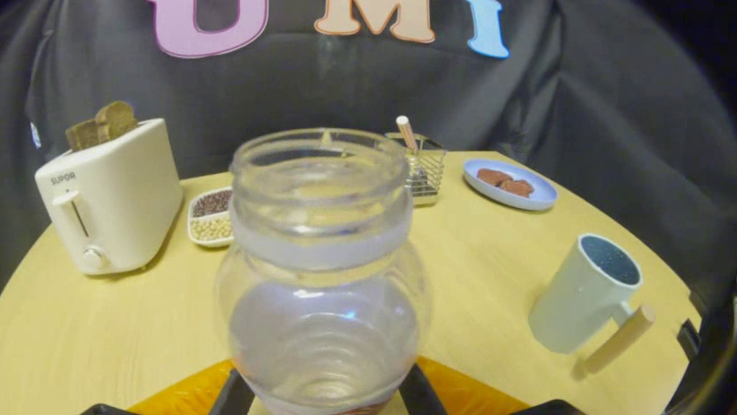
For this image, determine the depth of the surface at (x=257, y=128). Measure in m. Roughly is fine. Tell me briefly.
Measured from the camera, the surface at (x=257, y=128) is 0.63 m away.
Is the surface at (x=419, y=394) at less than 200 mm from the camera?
yep
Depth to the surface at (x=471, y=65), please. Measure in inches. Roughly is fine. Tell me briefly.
The surface at (x=471, y=65) sits 30 in from the camera.
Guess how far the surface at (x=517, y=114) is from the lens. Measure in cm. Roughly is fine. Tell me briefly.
The estimated depth of the surface at (x=517, y=114) from the camera is 88 cm.
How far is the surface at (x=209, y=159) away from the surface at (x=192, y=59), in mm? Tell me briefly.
Measured point to point, the surface at (x=209, y=159) and the surface at (x=192, y=59) are 286 mm apart.
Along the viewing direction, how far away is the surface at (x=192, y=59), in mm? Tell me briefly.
The camera is separated from the surface at (x=192, y=59) by 481 mm.
